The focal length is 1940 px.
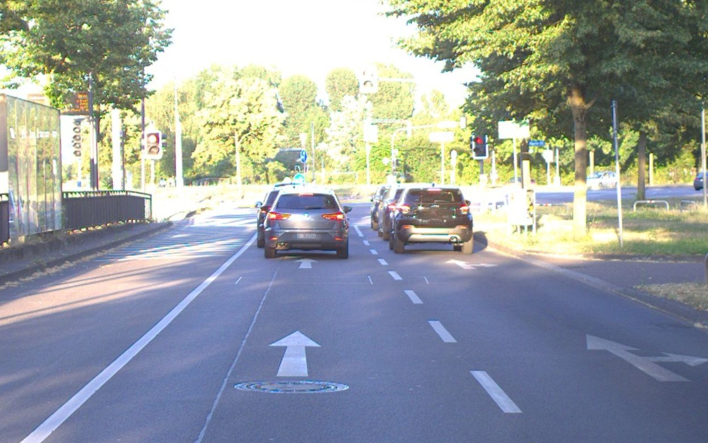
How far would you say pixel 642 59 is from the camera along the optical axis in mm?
40610

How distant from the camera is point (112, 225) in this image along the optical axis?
156 ft

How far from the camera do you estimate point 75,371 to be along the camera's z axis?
628 inches

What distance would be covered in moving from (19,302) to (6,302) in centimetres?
17

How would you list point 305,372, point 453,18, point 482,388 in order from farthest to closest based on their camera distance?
point 453,18
point 305,372
point 482,388

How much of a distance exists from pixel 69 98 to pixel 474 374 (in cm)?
2800

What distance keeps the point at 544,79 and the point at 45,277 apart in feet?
52.3

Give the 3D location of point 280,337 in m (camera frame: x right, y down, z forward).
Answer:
(-0.74, 1.16, 19.51)

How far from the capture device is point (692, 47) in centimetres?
4138

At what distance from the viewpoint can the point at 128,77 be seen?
5098 centimetres

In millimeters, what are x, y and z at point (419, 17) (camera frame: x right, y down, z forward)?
(1506, -4676, 44869)

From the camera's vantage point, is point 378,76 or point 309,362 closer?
point 309,362

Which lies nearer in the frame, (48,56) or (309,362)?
(309,362)

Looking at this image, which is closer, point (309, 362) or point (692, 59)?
point (309, 362)

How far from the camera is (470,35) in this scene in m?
42.5

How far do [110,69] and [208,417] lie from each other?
31621 millimetres

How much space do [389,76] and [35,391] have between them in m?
56.7

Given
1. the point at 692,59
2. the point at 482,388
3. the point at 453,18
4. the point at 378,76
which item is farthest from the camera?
the point at 378,76

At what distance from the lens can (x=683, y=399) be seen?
14457mm

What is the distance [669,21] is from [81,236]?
13.2 metres

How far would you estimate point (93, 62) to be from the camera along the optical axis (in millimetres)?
50501

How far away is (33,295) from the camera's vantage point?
86.3 ft

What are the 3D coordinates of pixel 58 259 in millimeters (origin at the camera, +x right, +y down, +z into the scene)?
(-5124, 660, 33489)
